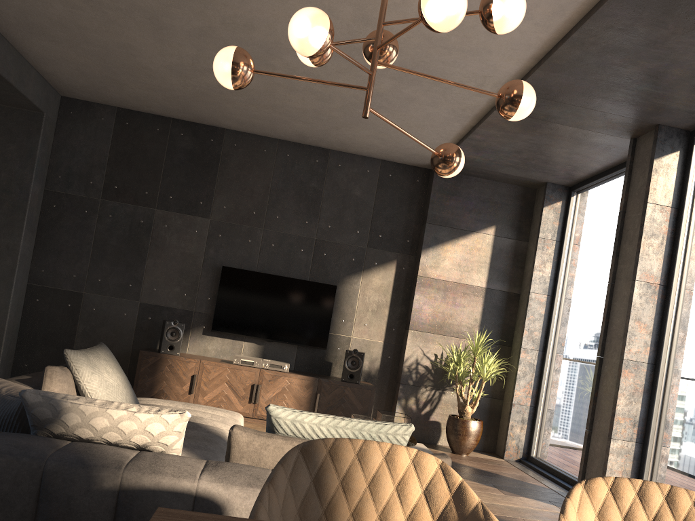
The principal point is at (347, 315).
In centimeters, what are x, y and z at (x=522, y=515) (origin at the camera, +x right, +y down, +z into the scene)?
(122, 140, 420)

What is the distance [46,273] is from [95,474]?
17.6ft

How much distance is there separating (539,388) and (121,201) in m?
4.90

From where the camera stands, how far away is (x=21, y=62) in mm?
5430

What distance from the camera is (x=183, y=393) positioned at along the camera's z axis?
5997 mm

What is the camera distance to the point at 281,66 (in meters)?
4.74

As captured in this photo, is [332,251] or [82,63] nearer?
[82,63]

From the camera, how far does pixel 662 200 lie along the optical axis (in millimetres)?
4535

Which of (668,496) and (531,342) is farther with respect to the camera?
(531,342)

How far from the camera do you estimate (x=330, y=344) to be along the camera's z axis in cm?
669

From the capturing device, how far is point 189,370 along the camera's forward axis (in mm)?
6005

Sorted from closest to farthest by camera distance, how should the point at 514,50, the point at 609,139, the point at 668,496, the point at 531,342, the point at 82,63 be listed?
the point at 668,496 < the point at 514,50 < the point at 609,139 < the point at 82,63 < the point at 531,342

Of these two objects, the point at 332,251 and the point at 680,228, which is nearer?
the point at 680,228

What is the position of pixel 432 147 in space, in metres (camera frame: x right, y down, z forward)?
(0.86, -1.71, 6.09)

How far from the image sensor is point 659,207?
178 inches

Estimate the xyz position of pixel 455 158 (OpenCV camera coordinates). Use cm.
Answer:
(59, -86, 329)

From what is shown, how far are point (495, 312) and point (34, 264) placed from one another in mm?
5000

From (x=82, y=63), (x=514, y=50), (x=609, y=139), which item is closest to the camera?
(x=514, y=50)

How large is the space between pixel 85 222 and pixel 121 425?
5170 mm

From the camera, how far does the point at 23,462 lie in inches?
65.9

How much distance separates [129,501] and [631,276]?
13.6 feet

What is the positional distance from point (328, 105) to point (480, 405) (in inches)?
141

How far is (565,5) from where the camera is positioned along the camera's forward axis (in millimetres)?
3329
